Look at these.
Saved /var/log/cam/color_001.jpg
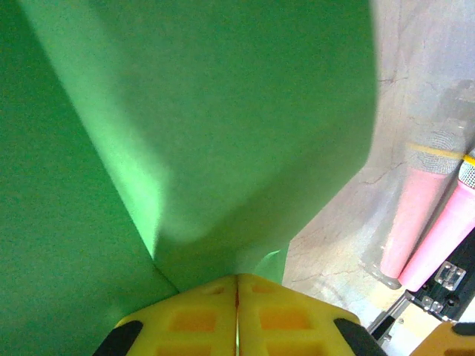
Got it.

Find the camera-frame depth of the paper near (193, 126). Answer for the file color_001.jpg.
2.2 inches
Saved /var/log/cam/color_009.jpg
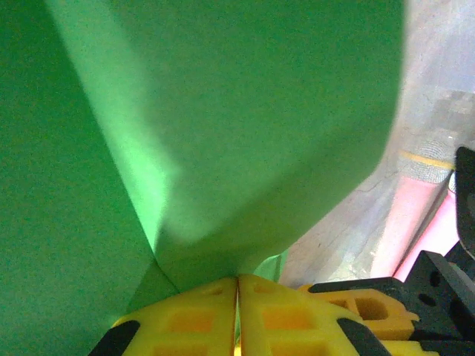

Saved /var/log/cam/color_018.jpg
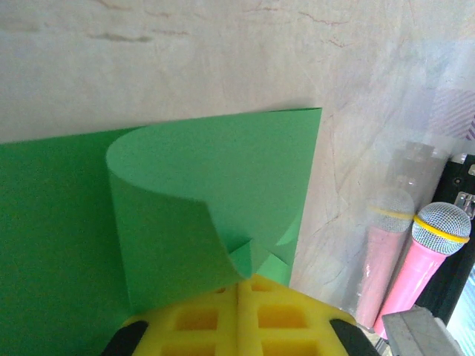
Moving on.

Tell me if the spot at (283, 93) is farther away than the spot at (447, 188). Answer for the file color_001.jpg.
no
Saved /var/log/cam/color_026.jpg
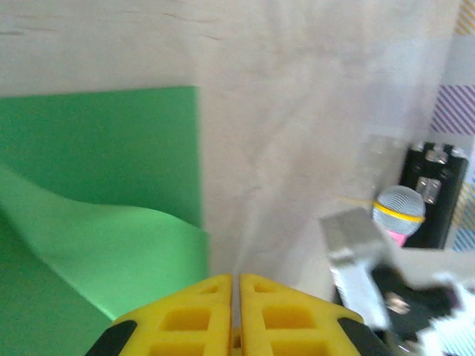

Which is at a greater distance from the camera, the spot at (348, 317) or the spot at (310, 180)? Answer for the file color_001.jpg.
the spot at (310, 180)
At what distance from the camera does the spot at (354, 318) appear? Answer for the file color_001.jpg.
2.5 inches
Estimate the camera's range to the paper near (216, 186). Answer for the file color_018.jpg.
2.8 inches
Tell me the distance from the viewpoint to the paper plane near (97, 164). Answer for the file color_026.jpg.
3.8 inches
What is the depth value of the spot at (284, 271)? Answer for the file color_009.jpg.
4.7 inches
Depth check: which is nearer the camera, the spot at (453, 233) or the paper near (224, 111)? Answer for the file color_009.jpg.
the paper near (224, 111)
